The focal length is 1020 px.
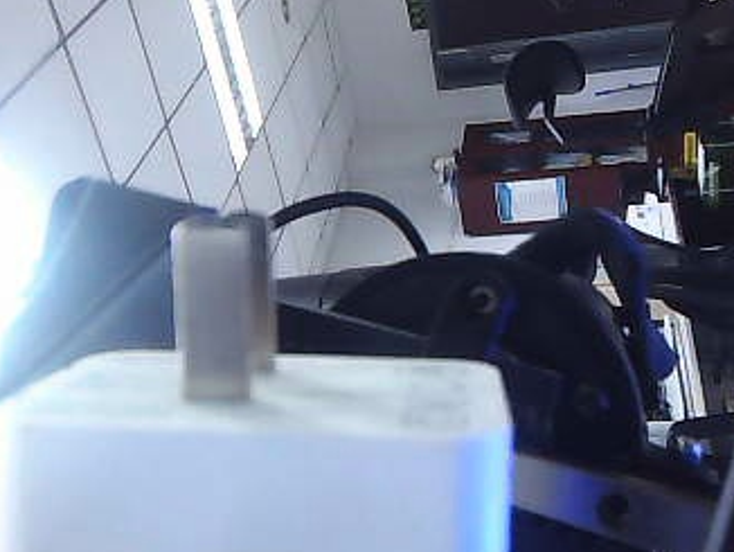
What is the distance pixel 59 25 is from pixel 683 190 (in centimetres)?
323.9

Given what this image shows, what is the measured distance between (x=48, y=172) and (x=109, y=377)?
345.3 cm

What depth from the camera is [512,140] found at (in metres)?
6.073

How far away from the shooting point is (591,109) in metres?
5.744

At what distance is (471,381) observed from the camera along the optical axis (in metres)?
0.097

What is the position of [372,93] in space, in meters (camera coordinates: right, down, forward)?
(0.036, -1.180, 6.610)

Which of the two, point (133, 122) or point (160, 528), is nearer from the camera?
point (160, 528)

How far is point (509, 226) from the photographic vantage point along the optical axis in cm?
603.7

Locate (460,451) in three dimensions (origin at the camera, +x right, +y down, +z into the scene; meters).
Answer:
(0.007, 0.014, 0.081)

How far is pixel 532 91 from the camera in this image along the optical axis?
1.933 meters

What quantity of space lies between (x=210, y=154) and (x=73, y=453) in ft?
15.486

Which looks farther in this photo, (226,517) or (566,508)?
(566,508)

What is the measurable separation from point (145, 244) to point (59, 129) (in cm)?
345.6

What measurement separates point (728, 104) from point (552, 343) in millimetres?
1815

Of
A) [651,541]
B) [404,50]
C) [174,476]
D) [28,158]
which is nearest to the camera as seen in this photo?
[174,476]

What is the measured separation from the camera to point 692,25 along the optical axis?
5.893 feet

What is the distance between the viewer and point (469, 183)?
6022mm

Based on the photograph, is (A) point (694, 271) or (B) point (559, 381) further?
(A) point (694, 271)

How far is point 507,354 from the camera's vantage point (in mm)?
189

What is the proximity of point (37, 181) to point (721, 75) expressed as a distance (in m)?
2.264

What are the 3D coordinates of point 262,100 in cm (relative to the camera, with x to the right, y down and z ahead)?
(-55.5, -93.2, 541.4)

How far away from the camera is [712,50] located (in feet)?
5.845

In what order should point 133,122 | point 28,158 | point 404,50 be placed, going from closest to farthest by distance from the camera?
point 28,158 < point 133,122 < point 404,50
